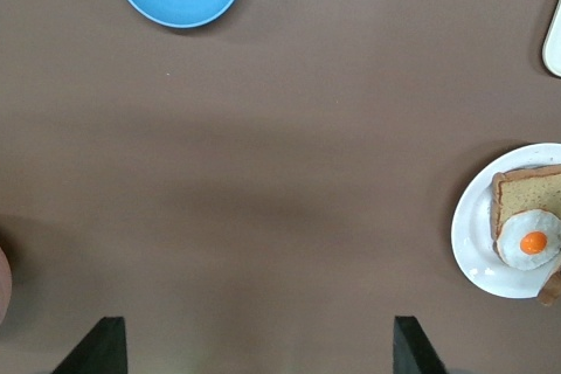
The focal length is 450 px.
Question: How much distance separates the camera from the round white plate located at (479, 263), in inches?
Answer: 24.5

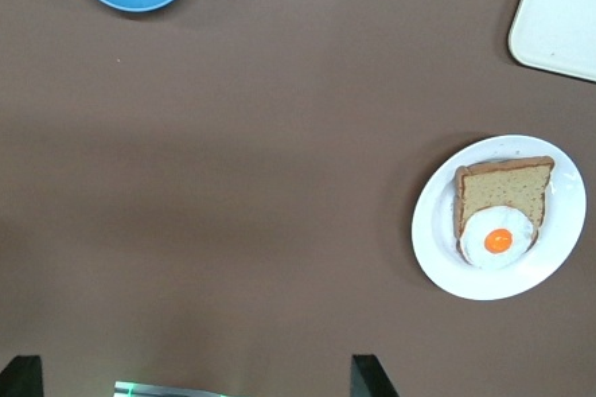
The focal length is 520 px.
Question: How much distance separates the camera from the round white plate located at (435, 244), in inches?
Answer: 26.7

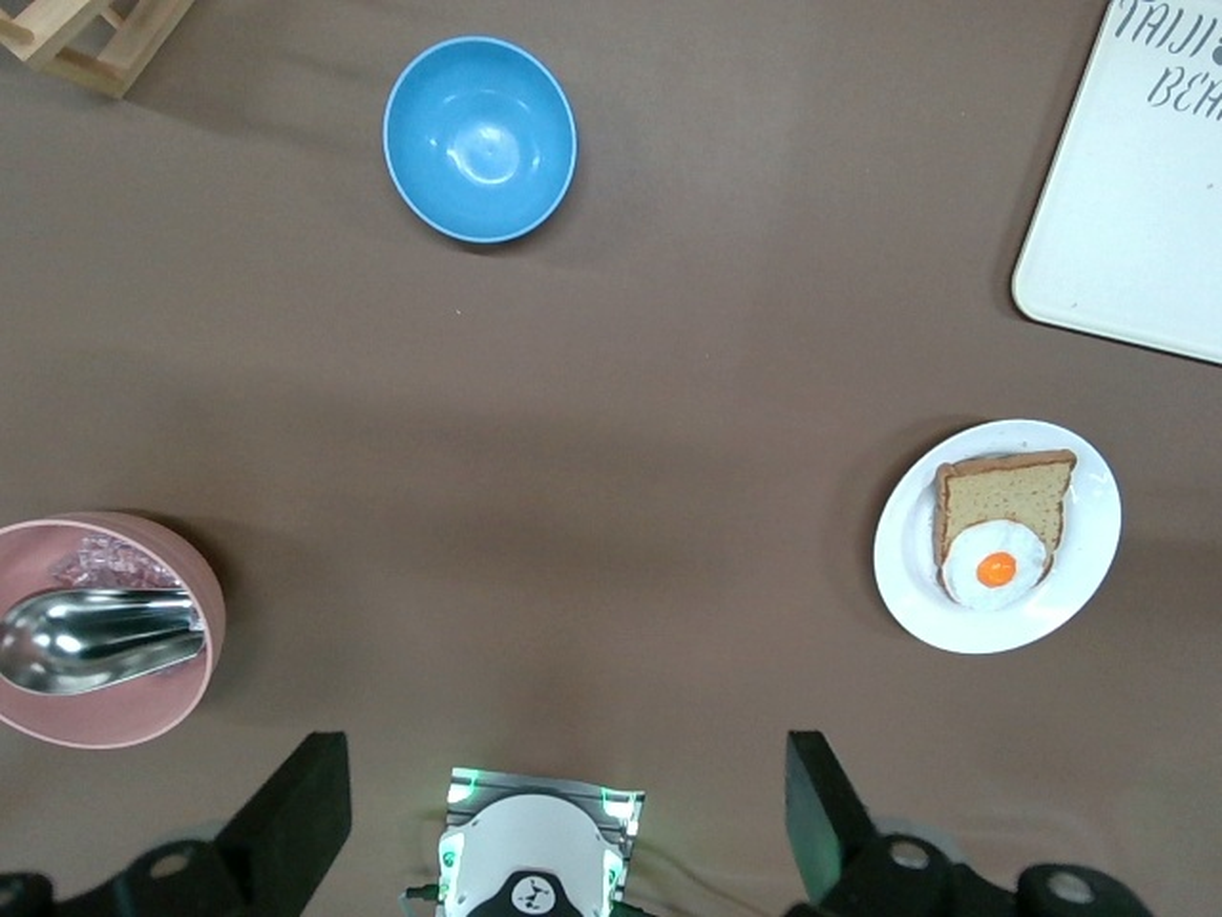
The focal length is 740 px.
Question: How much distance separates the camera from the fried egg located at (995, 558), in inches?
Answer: 25.8

